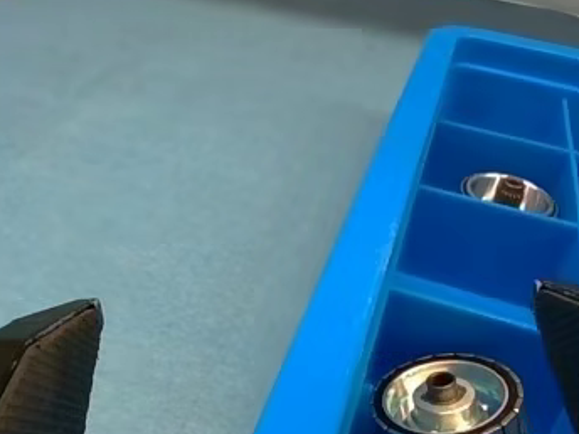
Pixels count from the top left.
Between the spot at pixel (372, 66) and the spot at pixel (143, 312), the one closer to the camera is the spot at pixel (143, 312).
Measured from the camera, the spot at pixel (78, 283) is 23.2 centimetres away.
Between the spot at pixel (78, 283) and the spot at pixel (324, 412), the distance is 13.9 centimetres.
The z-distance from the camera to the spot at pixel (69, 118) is 32.9 centimetres.
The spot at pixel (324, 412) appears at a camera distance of 11.9 centimetres.
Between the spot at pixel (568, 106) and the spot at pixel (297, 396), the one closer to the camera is the spot at pixel (297, 396).
